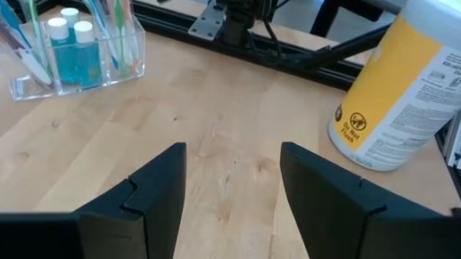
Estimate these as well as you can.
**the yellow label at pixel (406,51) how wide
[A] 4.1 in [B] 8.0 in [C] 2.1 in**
C

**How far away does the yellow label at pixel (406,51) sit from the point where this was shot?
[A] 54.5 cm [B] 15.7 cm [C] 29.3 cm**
C

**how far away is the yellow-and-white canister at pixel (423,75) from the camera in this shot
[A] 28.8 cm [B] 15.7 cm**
A

